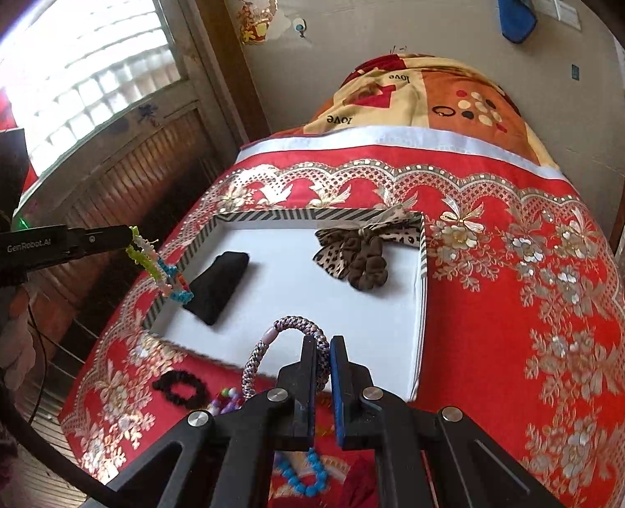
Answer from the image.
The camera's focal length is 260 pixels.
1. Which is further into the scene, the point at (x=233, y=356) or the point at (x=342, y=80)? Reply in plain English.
That's the point at (x=342, y=80).
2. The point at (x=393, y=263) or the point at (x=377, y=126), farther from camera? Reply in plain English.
The point at (x=377, y=126) sits farther back.
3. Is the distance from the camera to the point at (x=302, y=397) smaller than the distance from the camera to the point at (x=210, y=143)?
Yes
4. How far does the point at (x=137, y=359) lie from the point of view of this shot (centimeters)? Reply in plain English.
That's 28.0 centimeters.
